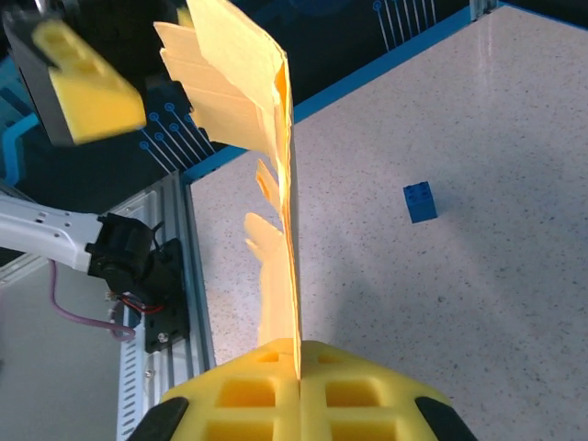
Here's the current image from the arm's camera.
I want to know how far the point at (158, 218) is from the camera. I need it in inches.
About 27.9in.
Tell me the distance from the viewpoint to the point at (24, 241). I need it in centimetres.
About 42.9cm.
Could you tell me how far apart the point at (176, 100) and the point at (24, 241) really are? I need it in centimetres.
About 38.5cm.
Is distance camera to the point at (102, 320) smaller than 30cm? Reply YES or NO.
NO.
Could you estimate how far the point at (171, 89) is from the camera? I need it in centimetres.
About 67.8cm.
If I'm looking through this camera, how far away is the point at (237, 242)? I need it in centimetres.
About 57.9cm.
